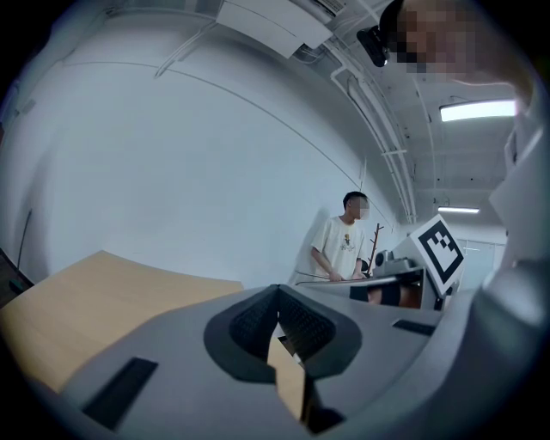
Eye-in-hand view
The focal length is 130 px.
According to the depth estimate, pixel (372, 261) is 1543 millimeters from the camera.
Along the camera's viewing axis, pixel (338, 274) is 956 millimeters out.
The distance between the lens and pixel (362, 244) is 1022 millimeters.
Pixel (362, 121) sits 1688 millimeters from the camera.
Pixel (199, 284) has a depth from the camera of 666 millimeters.
